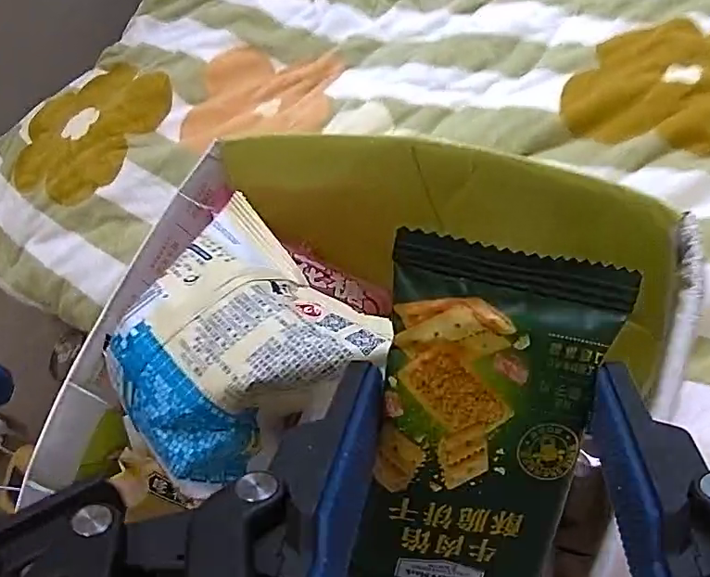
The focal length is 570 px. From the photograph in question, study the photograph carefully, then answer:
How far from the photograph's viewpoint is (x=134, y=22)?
95.4 cm

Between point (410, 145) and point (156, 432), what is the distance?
0.15 meters

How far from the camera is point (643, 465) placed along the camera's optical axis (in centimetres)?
8.1

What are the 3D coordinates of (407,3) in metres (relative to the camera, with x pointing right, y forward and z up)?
(0.069, 0.827, 0.452)

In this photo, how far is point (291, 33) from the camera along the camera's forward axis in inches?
33.97

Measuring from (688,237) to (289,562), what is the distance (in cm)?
15.5

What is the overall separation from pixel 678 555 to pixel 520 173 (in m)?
0.17

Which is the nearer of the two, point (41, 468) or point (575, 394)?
point (575, 394)

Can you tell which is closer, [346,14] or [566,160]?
[566,160]

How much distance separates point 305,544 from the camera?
7.7cm

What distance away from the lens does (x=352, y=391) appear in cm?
10.9

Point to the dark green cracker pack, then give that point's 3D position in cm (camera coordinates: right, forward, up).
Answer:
[482, 418], at (2.5, 11.2, -2.7)

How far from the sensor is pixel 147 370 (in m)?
0.19

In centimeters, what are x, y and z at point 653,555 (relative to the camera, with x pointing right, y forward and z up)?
(4.0, 6.7, -4.0)

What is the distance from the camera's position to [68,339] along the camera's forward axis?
1.21 metres

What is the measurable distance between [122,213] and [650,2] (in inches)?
31.33

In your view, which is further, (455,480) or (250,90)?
(250,90)

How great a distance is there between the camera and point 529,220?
226 mm
